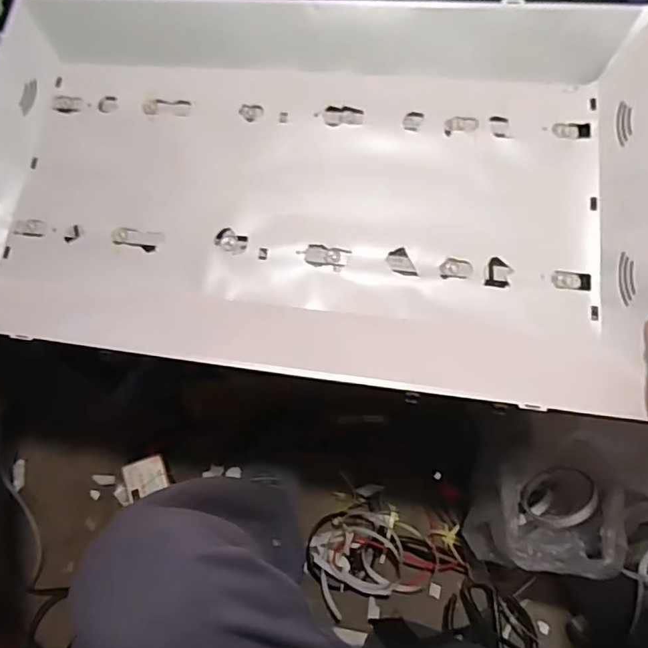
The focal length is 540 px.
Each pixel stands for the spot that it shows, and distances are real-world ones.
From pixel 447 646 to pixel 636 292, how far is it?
1.118ft

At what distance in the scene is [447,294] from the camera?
53.1 centimetres

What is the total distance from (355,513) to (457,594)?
0.503ft

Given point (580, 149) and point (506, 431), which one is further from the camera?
point (506, 431)

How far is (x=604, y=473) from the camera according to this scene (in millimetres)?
612

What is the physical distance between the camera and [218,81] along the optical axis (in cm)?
57.6

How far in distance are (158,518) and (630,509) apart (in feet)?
1.82

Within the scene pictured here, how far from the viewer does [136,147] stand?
569 millimetres

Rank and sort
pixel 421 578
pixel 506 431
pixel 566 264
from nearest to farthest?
pixel 566 264 → pixel 506 431 → pixel 421 578

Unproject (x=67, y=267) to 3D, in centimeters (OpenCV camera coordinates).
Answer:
(-26.6, -5.9, 52.5)

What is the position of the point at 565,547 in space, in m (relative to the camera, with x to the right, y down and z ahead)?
(0.267, 0.249, 0.652)

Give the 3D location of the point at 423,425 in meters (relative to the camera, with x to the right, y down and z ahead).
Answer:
(0.132, 0.136, 0.756)

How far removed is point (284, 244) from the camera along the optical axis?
538mm

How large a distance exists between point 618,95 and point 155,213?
47.7cm

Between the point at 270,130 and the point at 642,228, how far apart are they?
1.199ft

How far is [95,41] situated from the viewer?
57.9 centimetres

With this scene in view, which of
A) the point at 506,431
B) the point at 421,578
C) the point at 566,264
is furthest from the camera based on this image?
the point at 421,578

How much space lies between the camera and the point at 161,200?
55.3cm

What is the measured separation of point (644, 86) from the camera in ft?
1.75

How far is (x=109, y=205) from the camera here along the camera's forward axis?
55.4 cm

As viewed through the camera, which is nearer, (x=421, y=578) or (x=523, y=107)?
(x=523, y=107)

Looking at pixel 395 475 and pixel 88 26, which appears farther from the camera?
pixel 395 475

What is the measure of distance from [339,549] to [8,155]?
62.7cm
